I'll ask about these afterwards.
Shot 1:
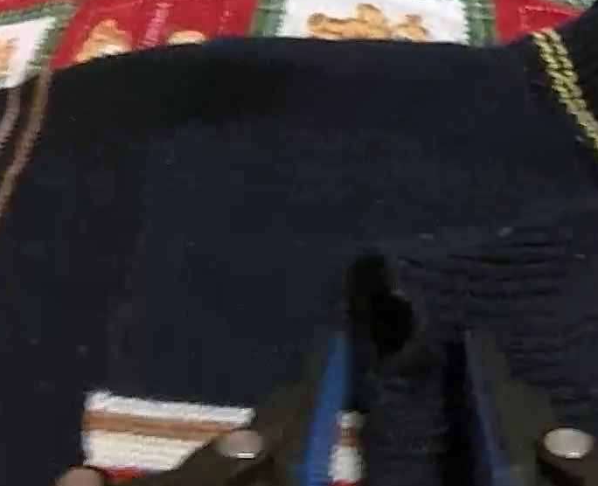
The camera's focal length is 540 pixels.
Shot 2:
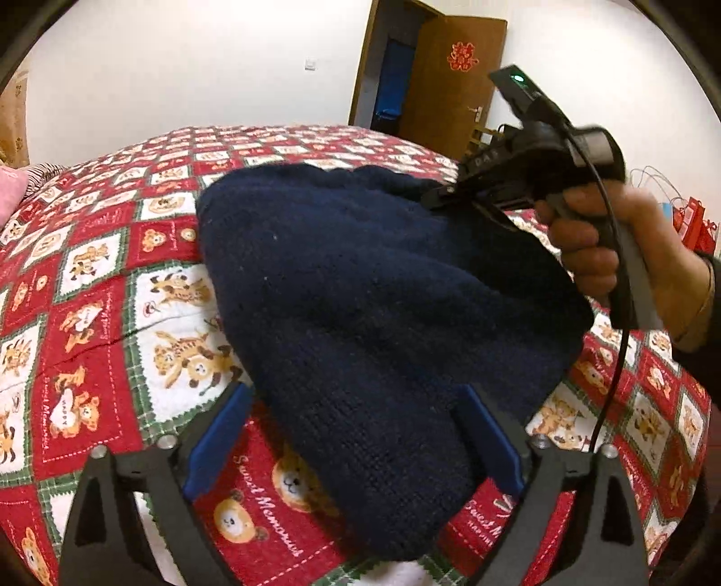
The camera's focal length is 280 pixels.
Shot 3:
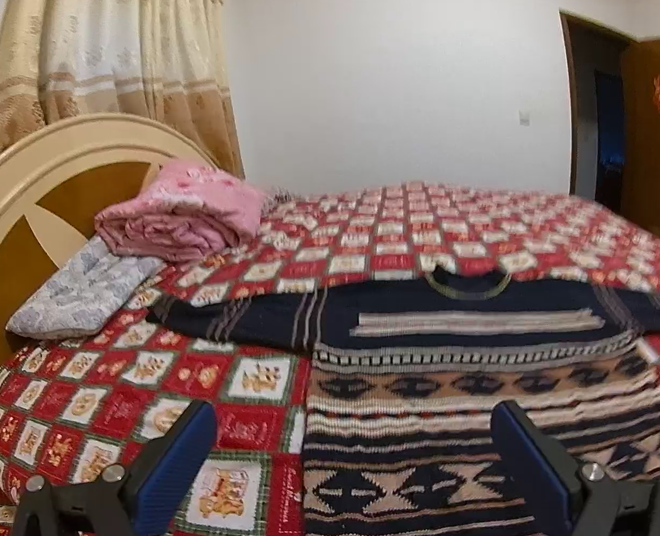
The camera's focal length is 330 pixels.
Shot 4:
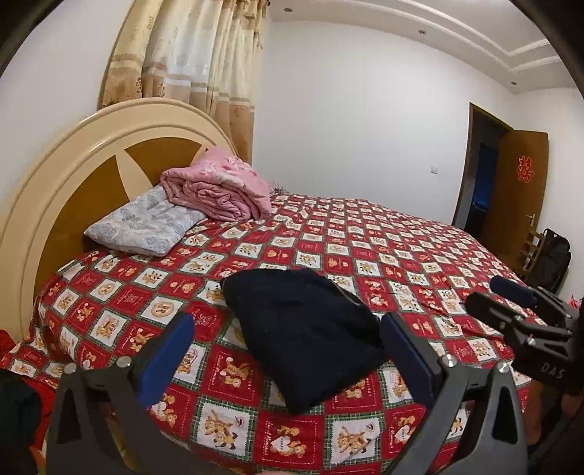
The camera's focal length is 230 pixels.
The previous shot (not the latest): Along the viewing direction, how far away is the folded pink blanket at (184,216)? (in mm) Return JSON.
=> {"result_mm": 868}
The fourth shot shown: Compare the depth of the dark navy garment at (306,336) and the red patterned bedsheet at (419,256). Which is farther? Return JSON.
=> {"result": "red patterned bedsheet"}
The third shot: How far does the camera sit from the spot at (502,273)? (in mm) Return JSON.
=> {"result_mm": 549}
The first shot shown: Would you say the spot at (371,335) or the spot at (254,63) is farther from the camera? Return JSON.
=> {"result": "spot at (254,63)"}
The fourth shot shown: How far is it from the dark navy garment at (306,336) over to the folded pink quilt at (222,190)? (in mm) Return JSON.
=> {"result_mm": 733}
